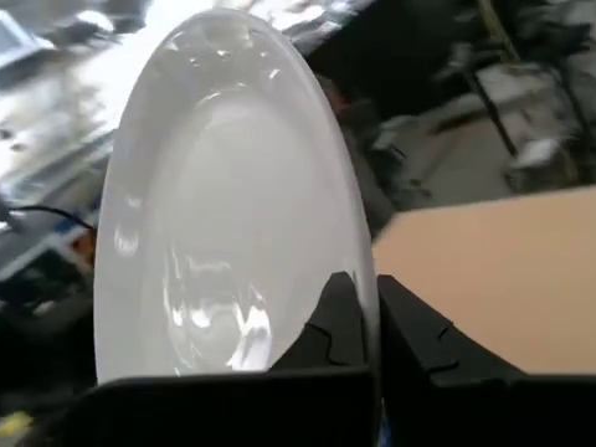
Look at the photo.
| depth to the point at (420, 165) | 3.31 m. |
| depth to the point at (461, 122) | 3.15 m. |
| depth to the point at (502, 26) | 2.59 m. |
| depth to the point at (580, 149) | 2.49 m. |
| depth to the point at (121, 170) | 0.20 m. |
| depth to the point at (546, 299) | 0.85 m. |
